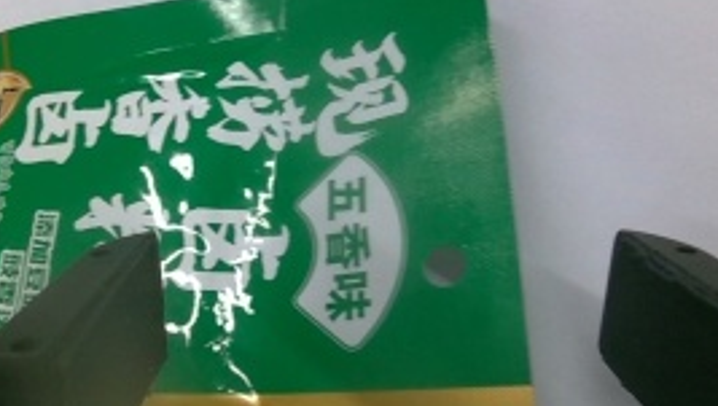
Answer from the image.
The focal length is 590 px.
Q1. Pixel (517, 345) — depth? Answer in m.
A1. Approximately 0.103 metres.

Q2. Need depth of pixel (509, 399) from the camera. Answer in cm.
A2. Approximately 10.1 centimetres.

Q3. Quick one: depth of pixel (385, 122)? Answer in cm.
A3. Approximately 12.5 centimetres.

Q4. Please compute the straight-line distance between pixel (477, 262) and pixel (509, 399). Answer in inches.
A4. Approximately 1.0 inches.

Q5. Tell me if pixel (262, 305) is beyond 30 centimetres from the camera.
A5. No.

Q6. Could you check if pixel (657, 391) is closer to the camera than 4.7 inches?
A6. Yes.

